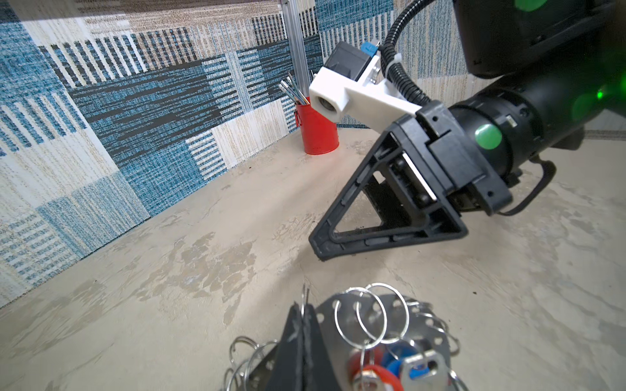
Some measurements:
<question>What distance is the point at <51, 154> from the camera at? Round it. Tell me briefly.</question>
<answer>The estimated depth of the point at <51, 154> from the camera is 37 centimetres.</answer>
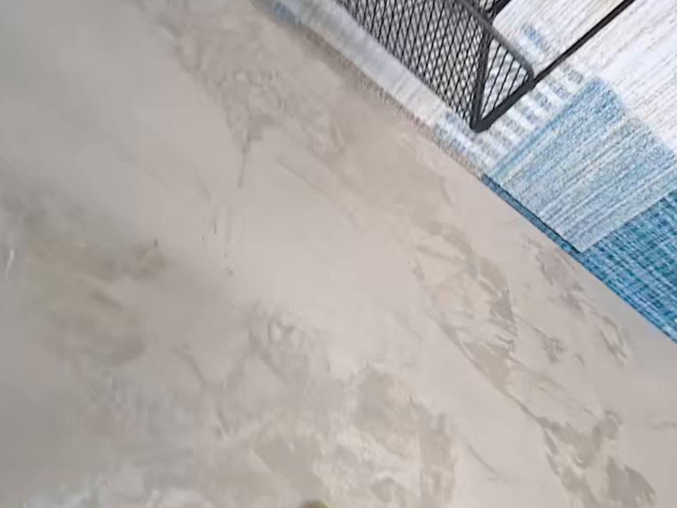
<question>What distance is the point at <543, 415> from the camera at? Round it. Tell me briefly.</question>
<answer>The estimated depth of the point at <543, 415> from the camera is 39 centimetres.</answer>
